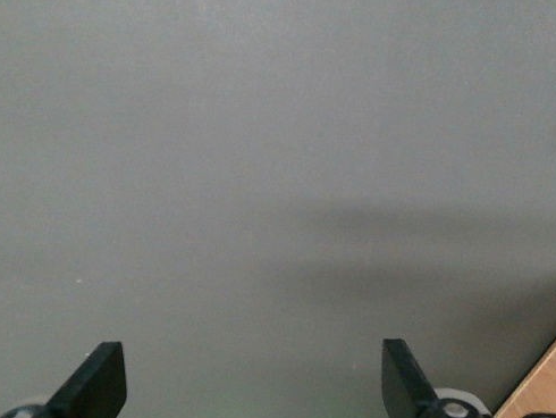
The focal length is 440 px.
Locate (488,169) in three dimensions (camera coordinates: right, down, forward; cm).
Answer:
(25.3, -4.7, 52.5)

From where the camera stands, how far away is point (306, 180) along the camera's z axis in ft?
1.770

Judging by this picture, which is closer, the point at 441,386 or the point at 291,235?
the point at 291,235

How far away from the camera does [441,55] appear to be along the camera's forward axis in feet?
1.618

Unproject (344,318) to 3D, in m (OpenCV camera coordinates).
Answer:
(0.088, 0.146, 0.586)

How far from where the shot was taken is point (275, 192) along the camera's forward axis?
545 mm

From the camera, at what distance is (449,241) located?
55.1 centimetres

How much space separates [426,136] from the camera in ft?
1.701

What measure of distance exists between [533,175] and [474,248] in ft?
0.365

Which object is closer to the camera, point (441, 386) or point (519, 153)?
point (519, 153)

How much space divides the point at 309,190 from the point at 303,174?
2.1cm

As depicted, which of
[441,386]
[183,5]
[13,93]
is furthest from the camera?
[441,386]

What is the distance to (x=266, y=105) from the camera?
51.8cm

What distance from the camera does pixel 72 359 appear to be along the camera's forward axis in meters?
0.626

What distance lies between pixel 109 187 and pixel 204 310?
0.664 feet

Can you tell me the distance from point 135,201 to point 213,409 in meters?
0.320

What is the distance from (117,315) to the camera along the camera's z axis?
0.603 m

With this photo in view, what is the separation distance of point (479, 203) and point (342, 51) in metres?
0.248

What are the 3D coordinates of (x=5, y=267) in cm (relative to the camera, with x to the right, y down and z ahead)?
(-36.7, 7.8, 59.2)

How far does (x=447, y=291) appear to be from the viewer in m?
0.568

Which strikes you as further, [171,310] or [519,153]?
[171,310]

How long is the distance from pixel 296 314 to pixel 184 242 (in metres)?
0.176

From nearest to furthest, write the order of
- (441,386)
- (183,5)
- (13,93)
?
(183,5) < (13,93) < (441,386)
